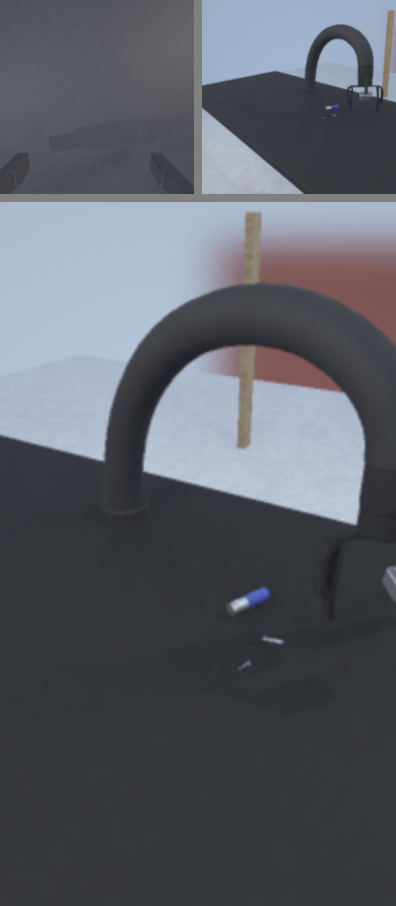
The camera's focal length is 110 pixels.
In this picture, how far from the camera is the point at 27,117? Answer: 11.2 cm.
Looking at this photo, what's the depth of the point at 129,178? Answer: 12.8 cm.
What's the depth of the point at 118,149 in this frame? Answer: 12.1 cm.
Camera-to-point at 24,76 range? Answer: 10.4 cm.
